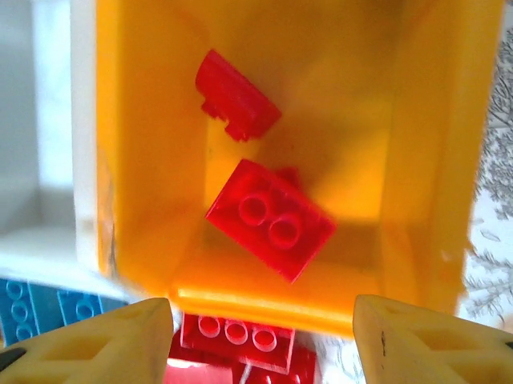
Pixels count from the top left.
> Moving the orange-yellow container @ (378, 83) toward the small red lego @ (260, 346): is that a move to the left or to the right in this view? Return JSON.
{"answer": "left"}
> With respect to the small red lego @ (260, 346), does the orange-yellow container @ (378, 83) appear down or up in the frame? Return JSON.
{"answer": "up"}
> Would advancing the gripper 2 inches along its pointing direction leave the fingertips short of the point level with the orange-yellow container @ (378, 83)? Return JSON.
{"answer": true}
